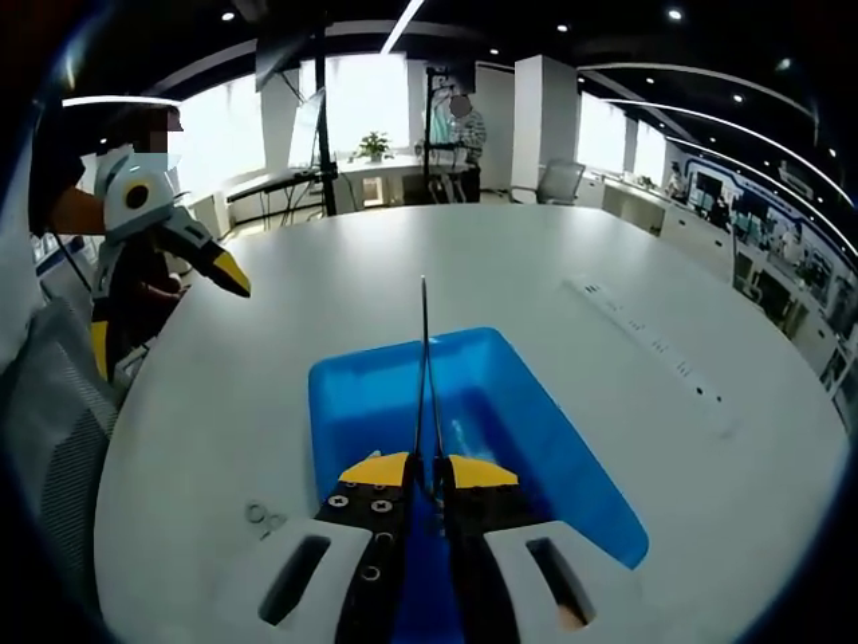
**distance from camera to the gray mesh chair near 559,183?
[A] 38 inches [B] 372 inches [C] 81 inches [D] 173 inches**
C

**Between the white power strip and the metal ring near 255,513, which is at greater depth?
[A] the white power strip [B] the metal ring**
A

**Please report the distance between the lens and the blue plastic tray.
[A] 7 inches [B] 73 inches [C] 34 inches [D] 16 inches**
A

